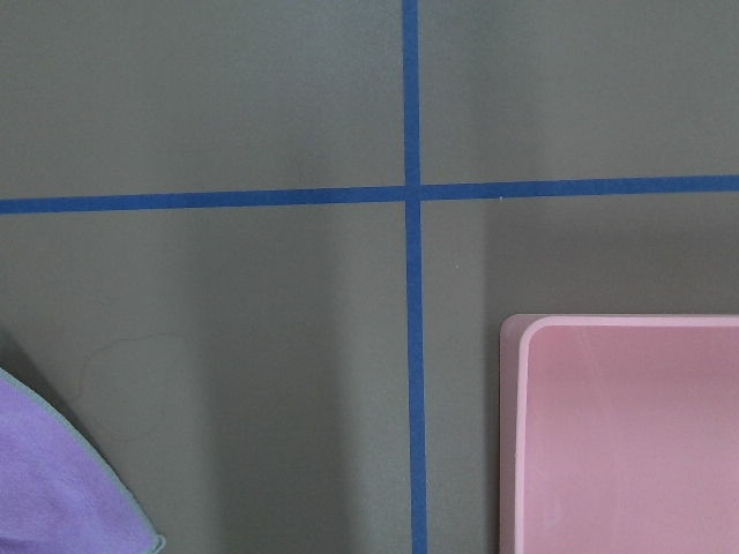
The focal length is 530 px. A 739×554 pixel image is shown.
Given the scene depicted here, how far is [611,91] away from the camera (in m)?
0.338

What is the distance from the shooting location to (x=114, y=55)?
0.359 meters

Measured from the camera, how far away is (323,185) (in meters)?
0.352

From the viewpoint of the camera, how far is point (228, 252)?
14.09 inches

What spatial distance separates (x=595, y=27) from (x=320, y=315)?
0.837ft

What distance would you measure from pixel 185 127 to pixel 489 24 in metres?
0.210

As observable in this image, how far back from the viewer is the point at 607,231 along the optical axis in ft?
1.119

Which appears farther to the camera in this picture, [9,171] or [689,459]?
[9,171]

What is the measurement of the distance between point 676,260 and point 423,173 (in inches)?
6.68

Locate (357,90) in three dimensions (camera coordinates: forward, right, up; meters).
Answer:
(0.349, -0.009, 0.121)

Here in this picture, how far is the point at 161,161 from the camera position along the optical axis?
359mm

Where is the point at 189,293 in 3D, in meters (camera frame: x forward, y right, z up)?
(0.361, -0.122, -0.012)

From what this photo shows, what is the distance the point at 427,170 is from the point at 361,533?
0.246 meters

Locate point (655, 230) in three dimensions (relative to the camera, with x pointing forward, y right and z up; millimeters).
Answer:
(339, 181, 29)

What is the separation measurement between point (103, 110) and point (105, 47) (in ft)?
0.137

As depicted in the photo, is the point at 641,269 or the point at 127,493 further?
the point at 127,493

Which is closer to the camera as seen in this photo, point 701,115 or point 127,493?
point 701,115

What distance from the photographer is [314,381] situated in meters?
0.357

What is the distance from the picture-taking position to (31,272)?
14.47 inches

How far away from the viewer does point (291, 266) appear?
0.355m

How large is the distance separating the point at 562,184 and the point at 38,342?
36.9cm
